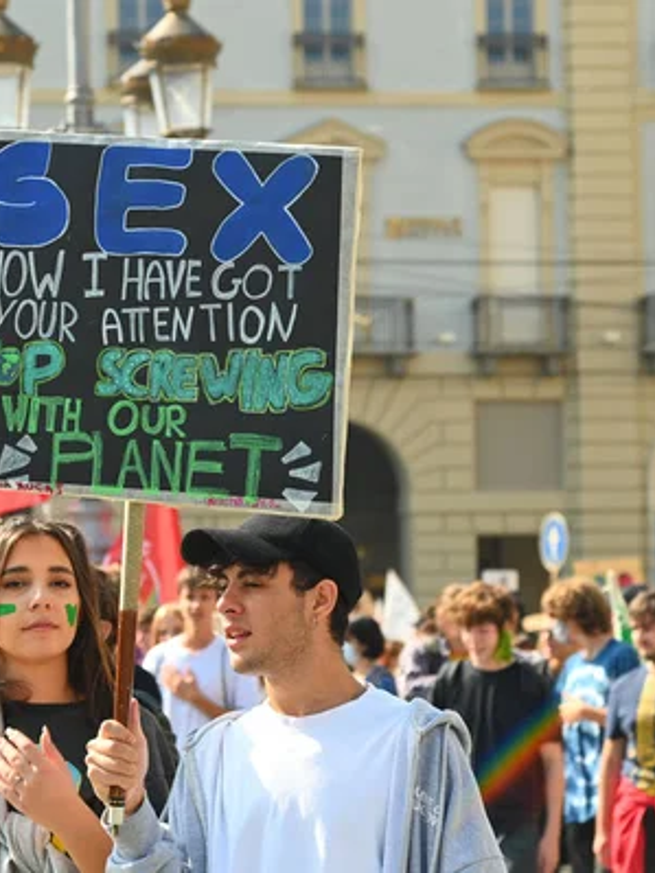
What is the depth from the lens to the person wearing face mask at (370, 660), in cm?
1163.3
